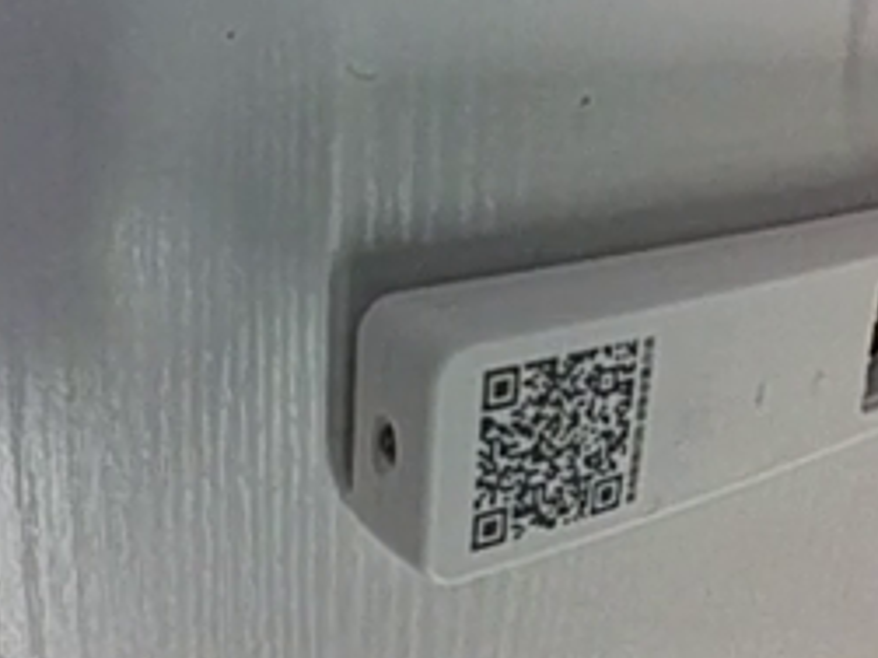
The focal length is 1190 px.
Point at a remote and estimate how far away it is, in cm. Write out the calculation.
Location: (704, 369)
Edge pixels: (681, 243), (724, 491)
Size in pixels = √((724 - 681)² + (491 - 243)²) = 252 px
Physical size ≈ 3.8 cm
Distance from the camera = focal length × physical size / size in pixels = 1190 × 3.8 / 252 = 17.9 cm
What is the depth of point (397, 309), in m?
0.15
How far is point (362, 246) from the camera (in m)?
0.15
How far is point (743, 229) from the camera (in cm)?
19.3
